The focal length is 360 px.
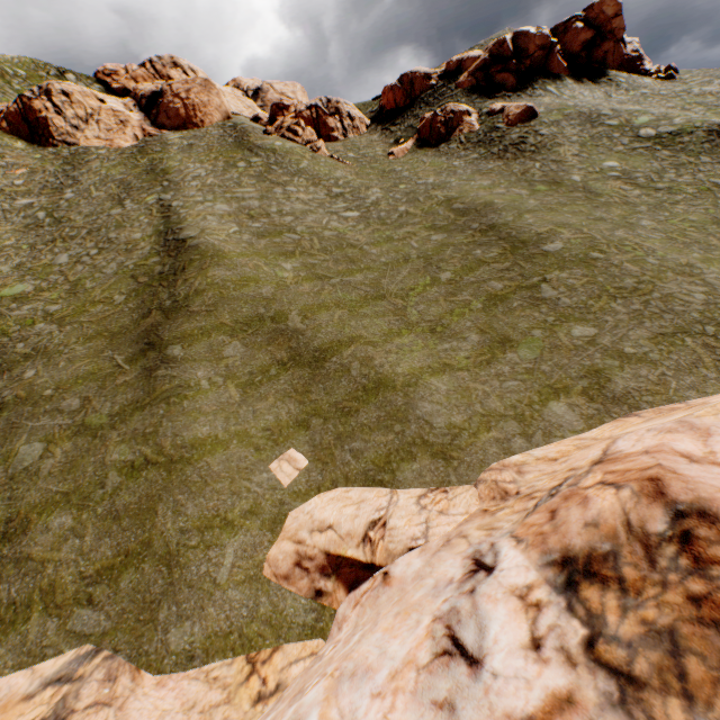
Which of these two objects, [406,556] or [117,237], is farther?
[117,237]

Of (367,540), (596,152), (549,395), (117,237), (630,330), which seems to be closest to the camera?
(367,540)

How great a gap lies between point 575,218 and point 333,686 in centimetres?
2608

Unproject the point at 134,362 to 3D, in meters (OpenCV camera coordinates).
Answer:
(-10.68, 0.13, 17.05)

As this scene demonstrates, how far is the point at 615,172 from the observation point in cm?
2736

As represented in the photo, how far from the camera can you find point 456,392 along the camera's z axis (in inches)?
565

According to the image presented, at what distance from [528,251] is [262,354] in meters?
15.9

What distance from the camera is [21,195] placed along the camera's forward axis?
3175 cm

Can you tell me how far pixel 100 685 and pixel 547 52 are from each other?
5748cm

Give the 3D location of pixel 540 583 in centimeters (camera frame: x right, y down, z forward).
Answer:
(315, 390, 628)

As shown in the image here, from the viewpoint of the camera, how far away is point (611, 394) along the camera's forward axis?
13195 mm

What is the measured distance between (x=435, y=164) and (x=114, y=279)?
29.4 meters

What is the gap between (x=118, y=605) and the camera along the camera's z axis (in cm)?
1005

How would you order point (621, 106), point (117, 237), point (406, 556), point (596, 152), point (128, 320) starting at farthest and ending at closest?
point (621, 106) > point (596, 152) > point (117, 237) > point (128, 320) > point (406, 556)

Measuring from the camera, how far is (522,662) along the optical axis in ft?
17.3

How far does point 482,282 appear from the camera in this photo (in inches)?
773

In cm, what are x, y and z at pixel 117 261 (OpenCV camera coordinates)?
(-1623, -659, 2409)

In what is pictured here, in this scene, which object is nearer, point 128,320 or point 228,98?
point 128,320

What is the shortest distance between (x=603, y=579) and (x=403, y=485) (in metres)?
6.64

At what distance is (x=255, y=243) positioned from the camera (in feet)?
78.4

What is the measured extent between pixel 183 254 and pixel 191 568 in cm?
1863

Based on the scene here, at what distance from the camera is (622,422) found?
11695 millimetres

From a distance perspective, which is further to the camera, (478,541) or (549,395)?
(549,395)
